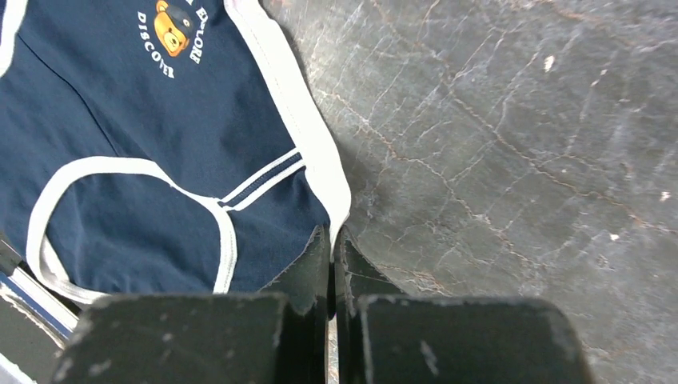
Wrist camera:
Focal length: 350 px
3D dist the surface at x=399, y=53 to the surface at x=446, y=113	3 cm
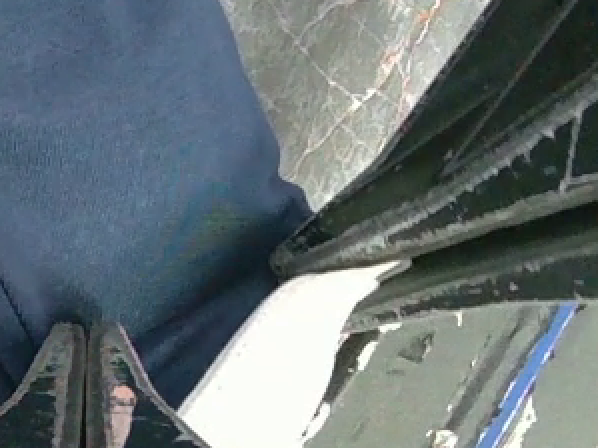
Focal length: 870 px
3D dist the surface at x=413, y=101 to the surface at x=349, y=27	3 cm
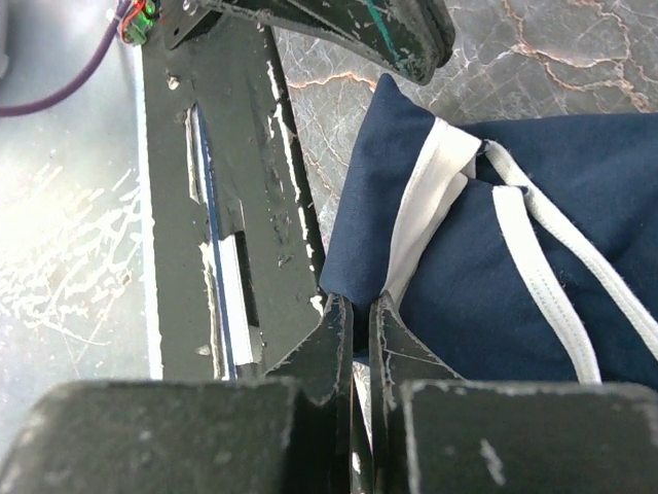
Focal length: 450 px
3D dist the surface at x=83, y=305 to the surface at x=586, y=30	34 cm
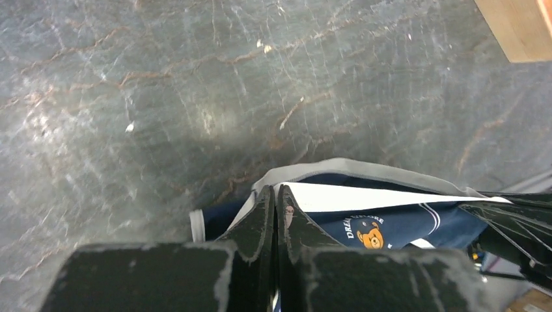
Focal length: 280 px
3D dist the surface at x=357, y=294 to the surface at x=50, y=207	20 cm
